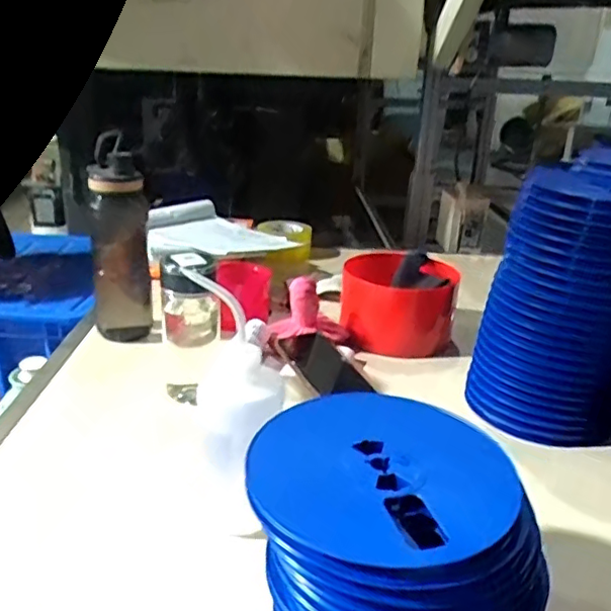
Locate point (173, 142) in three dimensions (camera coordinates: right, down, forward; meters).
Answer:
(-0.380, -0.470, 1.755)

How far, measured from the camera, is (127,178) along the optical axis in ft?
2.613

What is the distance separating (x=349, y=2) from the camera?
46.34 inches

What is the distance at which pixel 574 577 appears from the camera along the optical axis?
49.4 centimetres

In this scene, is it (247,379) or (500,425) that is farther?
(500,425)

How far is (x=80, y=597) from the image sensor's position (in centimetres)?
58.9

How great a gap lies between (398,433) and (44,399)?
0.572 metres

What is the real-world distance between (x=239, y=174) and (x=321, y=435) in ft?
5.854

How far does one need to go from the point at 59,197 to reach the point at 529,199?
66.67 inches

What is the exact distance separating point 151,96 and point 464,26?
82.0 cm

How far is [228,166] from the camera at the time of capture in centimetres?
202.1

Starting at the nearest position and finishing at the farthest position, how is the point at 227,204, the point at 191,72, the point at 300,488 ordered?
the point at 300,488 → the point at 191,72 → the point at 227,204

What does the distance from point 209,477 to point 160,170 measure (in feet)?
4.383

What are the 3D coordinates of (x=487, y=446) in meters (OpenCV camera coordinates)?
(0.127, 0.099, 0.428)

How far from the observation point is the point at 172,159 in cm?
179.3

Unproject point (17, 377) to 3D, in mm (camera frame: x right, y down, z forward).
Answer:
(-440, 111, 932)

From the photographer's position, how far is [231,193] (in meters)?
2.151

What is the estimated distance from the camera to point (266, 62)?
1.376 m

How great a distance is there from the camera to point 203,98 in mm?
1671

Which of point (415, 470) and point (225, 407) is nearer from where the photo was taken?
point (415, 470)

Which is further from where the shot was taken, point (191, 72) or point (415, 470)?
point (191, 72)

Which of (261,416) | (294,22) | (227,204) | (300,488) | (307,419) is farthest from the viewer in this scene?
(227,204)

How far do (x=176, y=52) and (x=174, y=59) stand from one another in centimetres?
2.3
